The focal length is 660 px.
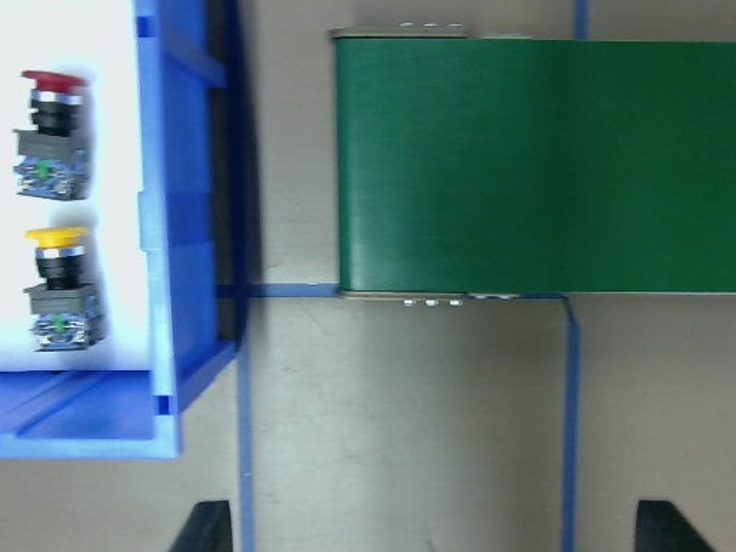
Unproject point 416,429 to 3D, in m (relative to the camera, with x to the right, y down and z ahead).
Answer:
(0.036, 0.112, 0.484)

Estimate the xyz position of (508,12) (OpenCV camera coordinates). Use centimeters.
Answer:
(9.5, -17.9, 44.8)

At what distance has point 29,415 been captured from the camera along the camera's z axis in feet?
1.234

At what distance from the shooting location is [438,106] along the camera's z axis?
391mm

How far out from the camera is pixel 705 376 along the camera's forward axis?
0.474 meters

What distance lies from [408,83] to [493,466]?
28.0 cm

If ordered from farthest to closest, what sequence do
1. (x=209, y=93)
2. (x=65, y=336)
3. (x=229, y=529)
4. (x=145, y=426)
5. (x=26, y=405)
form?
(x=209, y=93) > (x=65, y=336) > (x=26, y=405) > (x=145, y=426) > (x=229, y=529)

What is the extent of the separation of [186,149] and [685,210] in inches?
11.92

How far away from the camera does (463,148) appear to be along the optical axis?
39.4 centimetres

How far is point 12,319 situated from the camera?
1.499ft

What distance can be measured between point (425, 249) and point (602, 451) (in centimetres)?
21.5

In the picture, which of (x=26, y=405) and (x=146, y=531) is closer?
(x=26, y=405)

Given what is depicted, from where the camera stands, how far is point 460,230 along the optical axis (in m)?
0.399

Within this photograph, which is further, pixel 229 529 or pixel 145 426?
pixel 145 426

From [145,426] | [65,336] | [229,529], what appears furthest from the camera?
[65,336]

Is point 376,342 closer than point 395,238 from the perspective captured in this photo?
No

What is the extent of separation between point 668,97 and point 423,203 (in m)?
0.157

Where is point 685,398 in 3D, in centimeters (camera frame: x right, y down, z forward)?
(23.1, 8.9, 47.6)

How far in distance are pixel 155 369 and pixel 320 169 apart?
0.187 m

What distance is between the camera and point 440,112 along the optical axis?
39.2 cm

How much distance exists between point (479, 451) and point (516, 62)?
272 mm

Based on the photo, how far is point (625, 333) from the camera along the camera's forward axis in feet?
1.548

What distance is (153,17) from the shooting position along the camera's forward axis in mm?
321
